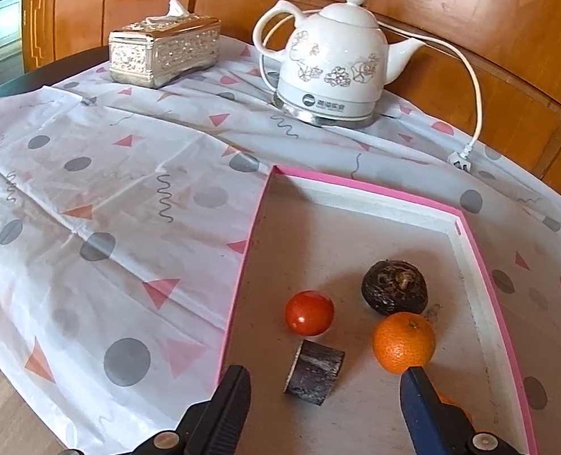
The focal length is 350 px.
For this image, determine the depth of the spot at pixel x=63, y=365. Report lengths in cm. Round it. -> Roughly 18 cm from the viewpoint.
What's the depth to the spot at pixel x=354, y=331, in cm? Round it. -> Roughly 22 cm from the viewpoint.
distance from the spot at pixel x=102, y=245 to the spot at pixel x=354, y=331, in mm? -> Somewhere around 198 mm.
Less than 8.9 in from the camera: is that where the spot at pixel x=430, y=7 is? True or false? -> False.
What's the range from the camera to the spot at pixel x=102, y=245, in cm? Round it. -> It's about 25 cm away.
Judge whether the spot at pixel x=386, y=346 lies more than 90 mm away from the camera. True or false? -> True.
